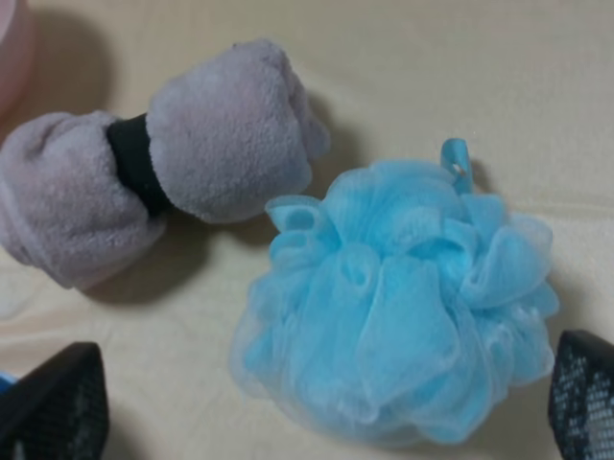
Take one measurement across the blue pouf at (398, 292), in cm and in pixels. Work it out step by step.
True span: about 13.8 cm
Edges: (249, 292), (554, 292)
Span in pixels = 554 - 249 = 305 px
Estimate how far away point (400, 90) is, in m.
0.40
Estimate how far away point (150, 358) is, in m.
0.34
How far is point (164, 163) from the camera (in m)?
0.31
